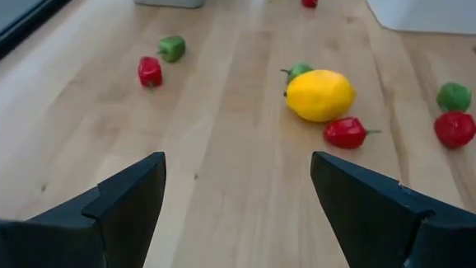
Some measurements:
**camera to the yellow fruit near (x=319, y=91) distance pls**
About 26.4cm.

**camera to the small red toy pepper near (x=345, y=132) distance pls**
About 25.9cm.

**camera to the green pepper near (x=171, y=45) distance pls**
About 34.1cm.

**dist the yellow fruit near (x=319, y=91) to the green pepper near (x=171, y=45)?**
Looks like 19.0cm.

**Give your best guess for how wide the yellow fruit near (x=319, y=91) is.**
6.7cm wide.

